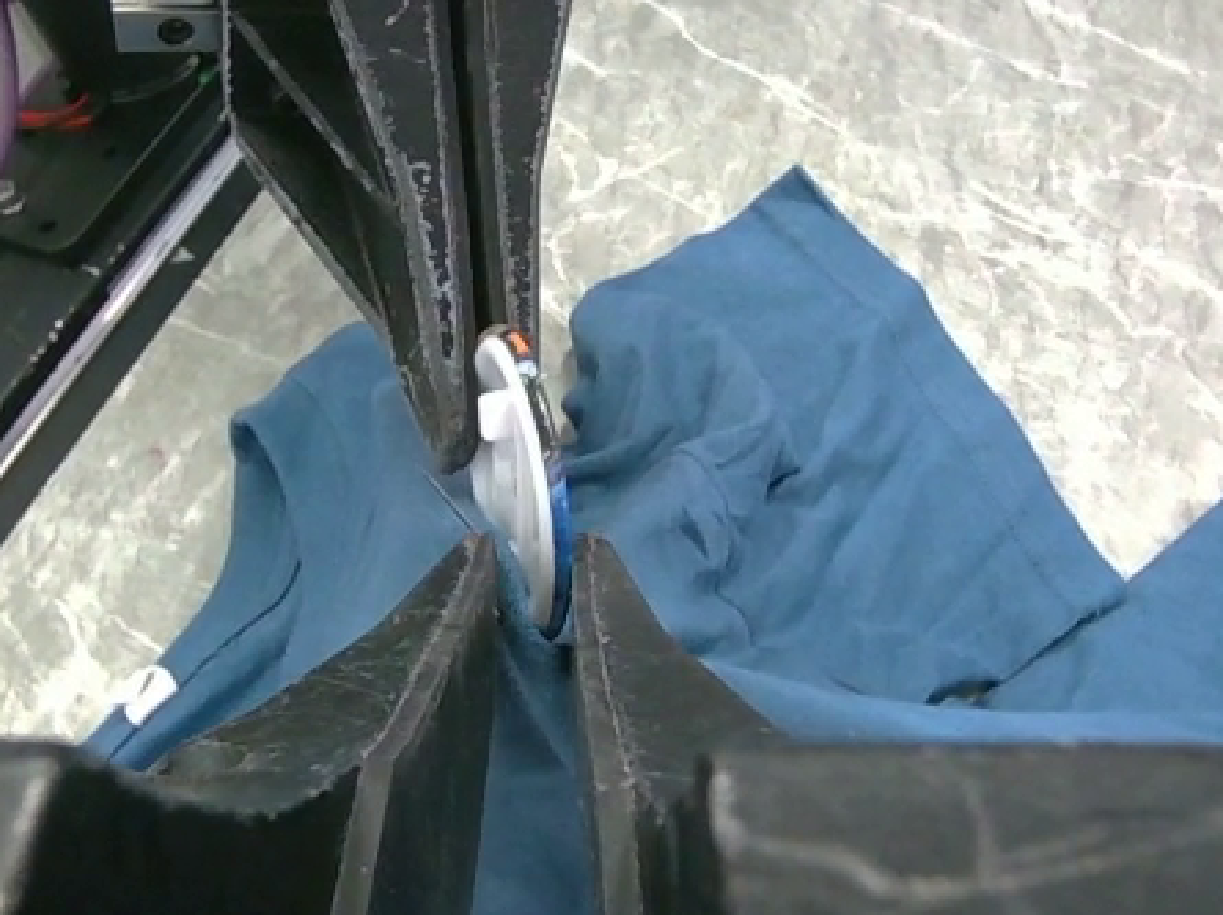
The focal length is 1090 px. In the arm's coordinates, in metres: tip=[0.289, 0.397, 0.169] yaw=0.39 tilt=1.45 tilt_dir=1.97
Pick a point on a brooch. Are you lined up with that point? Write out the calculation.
Brooch: pixel (523, 495)
Spot straight below the gripper: (532, 562)
Gap right in the image ≈ 0.000 m
Gap up in the image ≈ 0.007 m
Image right, in the arm's axes = (cos(yaw), sin(yaw)) = (cos(0.39), sin(0.39)) = (0.925, 0.380)
Image up, in the arm's axes = (-sin(yaw), cos(yaw)) = (-0.380, 0.925)
Move = gap right · image right + gap up · image up = 0.000 · (0.925, 0.380) + 0.007 · (-0.380, 0.925) = (-0.003, 0.006) m
Goal = tip + move = (0.289, 0.397) + (-0.003, 0.006) = (0.286, 0.403) m
Distance to move = √((-0.003)² + 0.006²) = 0.007 m
Lined up (within 0.02 m)? 0.007 < 0.02, so yes
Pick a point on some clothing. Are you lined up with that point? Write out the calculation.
Clothing: pixel (880, 490)
Spot straight below the gripper: (532, 562)
Gap right in the image ≈ 0.084 m
Gap up in the image ≈ 0.092 m
Image right, in the arm's axes = (cos(yaw), sin(yaw)) = (cos(0.39), sin(0.39)) = (0.925, 0.380)
Image up, in the arm's axes = (-sin(yaw), cos(yaw)) = (-0.380, 0.925)
Move = gap right · image right + gap up · image up = 0.084 · (0.925, 0.380) + 0.092 · (-0.380, 0.925) = (0.043, 0.117) m
Goal = tip + move = (0.289, 0.397) + (0.043, 0.117) = (0.332, 0.514) m
Distance to move = √(0.043² + 0.117²) = 0.125 m
Lined up (within 0.02 m)? 0.125 ≥ 0.02, so no
